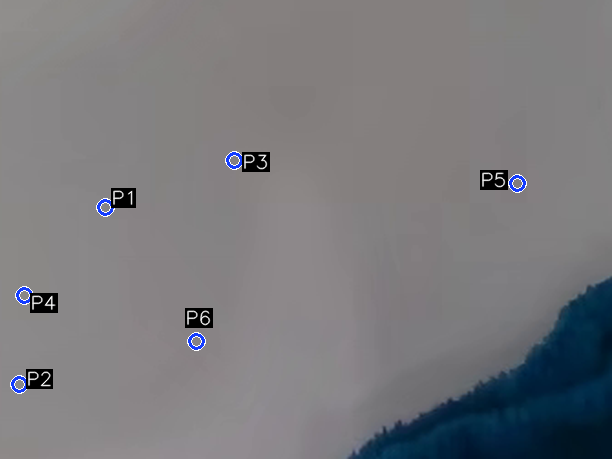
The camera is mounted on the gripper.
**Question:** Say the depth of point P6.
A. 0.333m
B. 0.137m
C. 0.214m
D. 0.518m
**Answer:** C

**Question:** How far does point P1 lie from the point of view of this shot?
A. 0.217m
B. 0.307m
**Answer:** A

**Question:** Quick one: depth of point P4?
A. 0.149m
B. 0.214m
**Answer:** B

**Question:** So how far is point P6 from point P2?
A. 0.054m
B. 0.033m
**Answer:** B

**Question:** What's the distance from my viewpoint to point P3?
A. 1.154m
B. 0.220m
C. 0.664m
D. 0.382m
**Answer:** B

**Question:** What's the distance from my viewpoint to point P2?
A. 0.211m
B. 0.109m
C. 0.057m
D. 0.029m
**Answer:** A

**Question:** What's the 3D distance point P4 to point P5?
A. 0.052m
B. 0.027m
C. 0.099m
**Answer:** C

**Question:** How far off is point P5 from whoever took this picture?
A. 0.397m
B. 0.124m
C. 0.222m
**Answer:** C

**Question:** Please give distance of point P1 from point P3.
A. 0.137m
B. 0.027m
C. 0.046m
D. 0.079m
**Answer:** B

